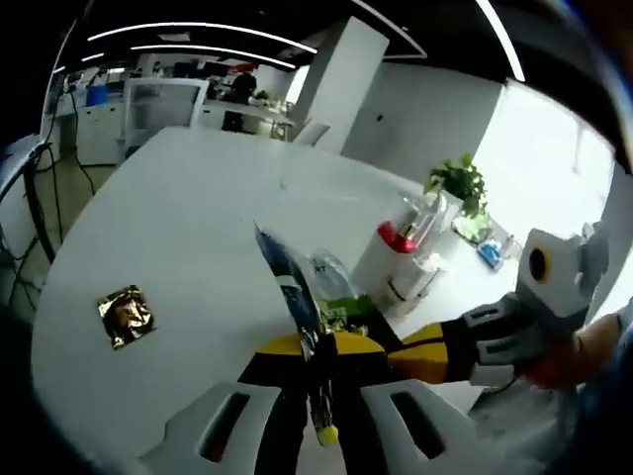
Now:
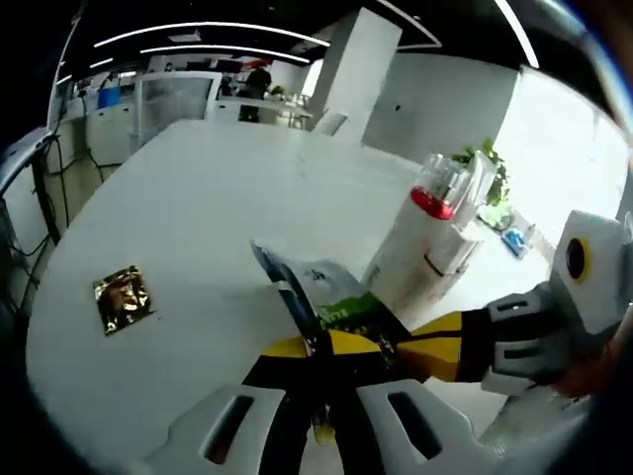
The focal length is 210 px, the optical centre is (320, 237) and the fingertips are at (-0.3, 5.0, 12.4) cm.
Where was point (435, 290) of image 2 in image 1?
[400, 311]
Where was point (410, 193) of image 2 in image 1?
[378, 229]
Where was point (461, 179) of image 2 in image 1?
[423, 218]
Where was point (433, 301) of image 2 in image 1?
[399, 319]
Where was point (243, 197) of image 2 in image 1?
[231, 217]
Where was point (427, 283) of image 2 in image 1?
[393, 306]
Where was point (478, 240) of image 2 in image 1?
[439, 268]
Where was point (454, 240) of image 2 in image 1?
[415, 271]
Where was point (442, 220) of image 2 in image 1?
[405, 253]
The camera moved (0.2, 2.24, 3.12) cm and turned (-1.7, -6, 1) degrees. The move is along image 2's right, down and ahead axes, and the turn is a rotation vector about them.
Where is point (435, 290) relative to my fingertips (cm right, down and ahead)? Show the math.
In image 1: (400, 311)
Lens distortion: significant, but it mostly cancels in the depth
Without the rotation = (400, 311) rotated by (1.7, 6, -1) degrees = (427, 306)
Shift in y = 306 - 290 = 16 px
Pixels from centre = 306 - 237 = 69 px
Depth = (focal length * move down - pixels from centre * move ahead) / shift = (210 * 2.24 - 69 * 3.12) / 16 = (470.4 - 215.28) / 16 = 255.12 / 16 = 15.9 cm
Right of the camera: about 10.0 cm
Down from the camera: about 4.6 cm
From the fingertips = (right, down, depth) - fingertips = (10.0, 4.6, 15.9) - (-0.3, 5.0, 12.4) = (10.3, -0.4, 3.5) cm
Between the fingers? no
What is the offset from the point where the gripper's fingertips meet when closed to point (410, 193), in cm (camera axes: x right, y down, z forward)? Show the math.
In image 1: (378, 229)
Lens distortion: too large to triangulate
Depth: about 16.7 cm
Right of the camera: about 7.8 cm
Down from the camera: about -3.8 cm
From the fingertips = (right, down, depth) - fingertips = (7.8, -3.8, 16.7) - (-0.3, 5.0, 12.4) = (8.1, -8.8, 4.3) cm
Between the fingers? no
